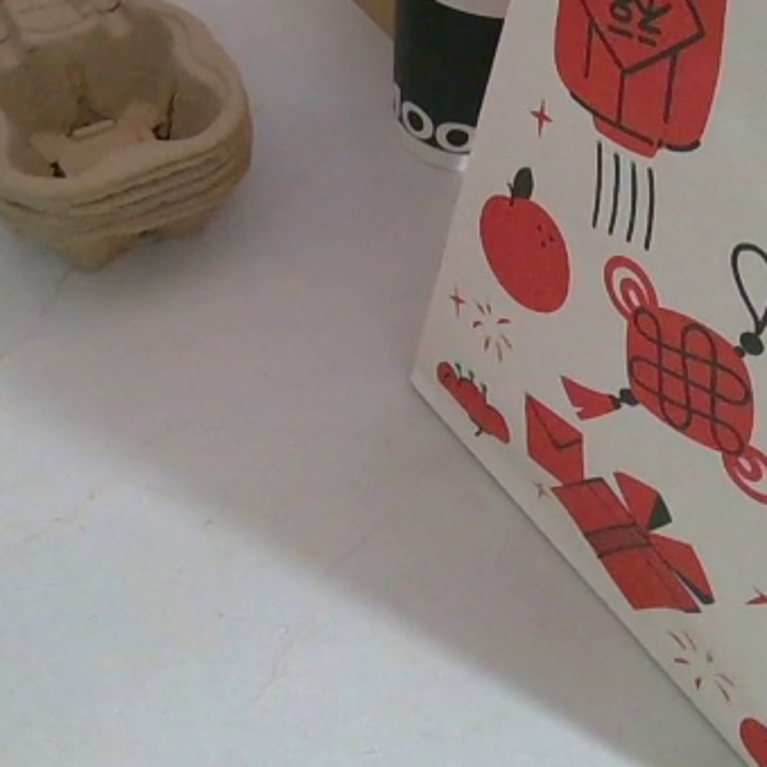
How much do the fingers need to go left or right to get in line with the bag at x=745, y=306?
8.0 cm to the right.

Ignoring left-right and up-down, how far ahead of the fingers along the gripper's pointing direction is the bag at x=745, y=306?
Approximately 9.5 cm.

